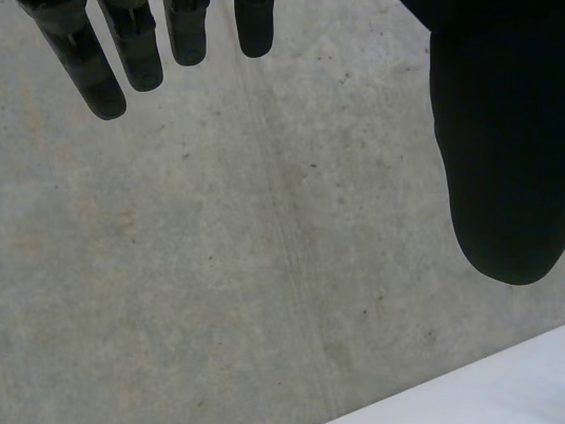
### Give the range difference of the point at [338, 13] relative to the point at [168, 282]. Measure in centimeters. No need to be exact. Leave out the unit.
12

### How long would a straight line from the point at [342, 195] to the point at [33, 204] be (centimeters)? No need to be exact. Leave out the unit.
50

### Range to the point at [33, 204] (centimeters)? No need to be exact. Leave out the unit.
60

